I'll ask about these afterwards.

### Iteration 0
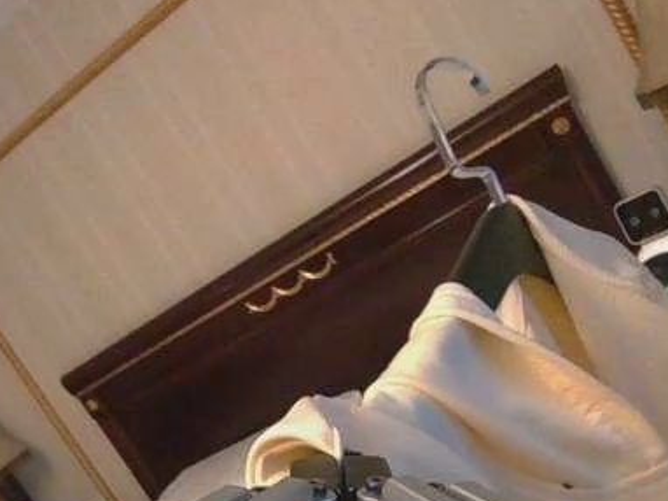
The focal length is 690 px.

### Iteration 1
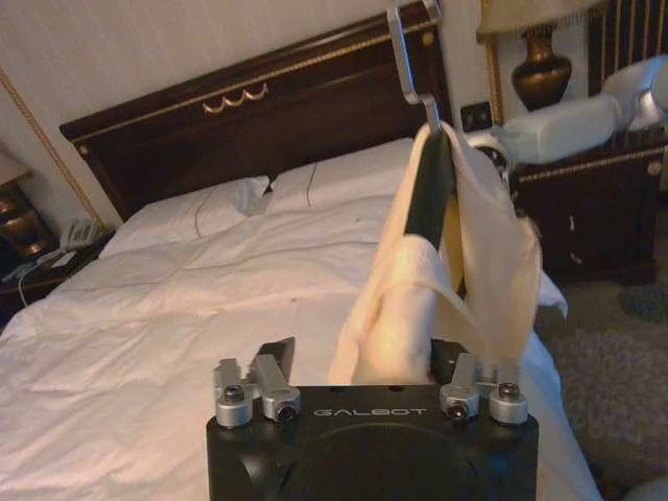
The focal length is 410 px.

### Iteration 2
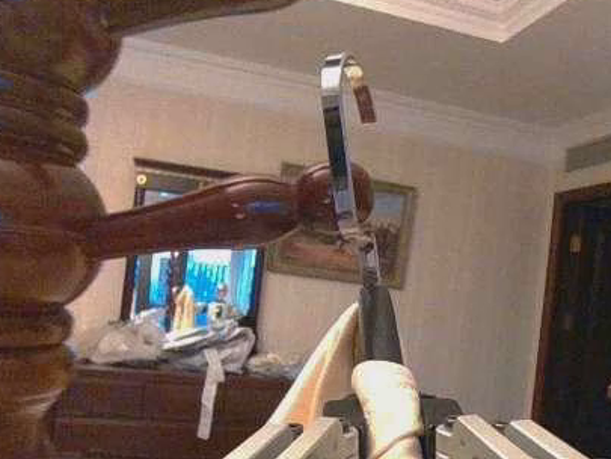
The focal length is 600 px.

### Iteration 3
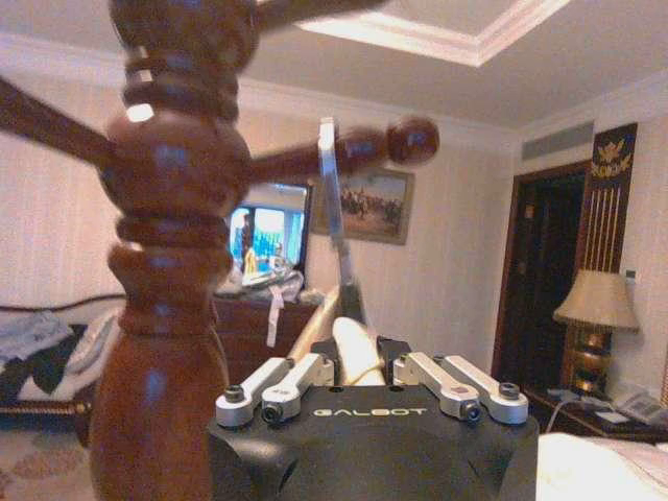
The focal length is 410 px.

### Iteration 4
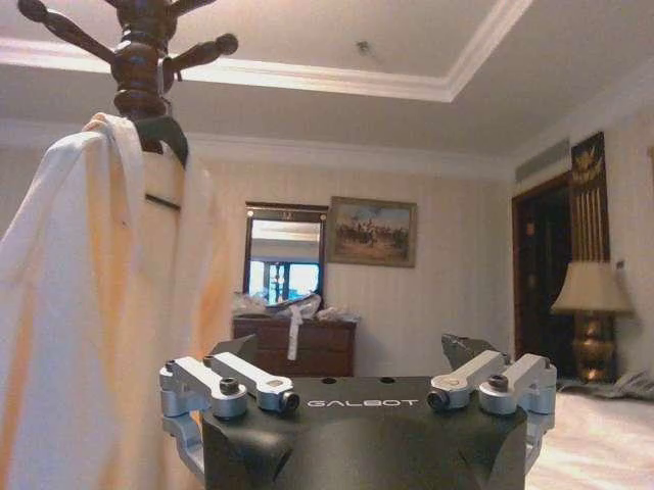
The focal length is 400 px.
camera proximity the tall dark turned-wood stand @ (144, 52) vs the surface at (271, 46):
the tall dark turned-wood stand @ (144, 52)
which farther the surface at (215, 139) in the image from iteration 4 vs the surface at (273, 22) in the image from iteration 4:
the surface at (215, 139) in the image from iteration 4
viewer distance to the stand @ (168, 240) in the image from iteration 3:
0.24 metres
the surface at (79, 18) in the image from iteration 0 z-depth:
2.25 metres
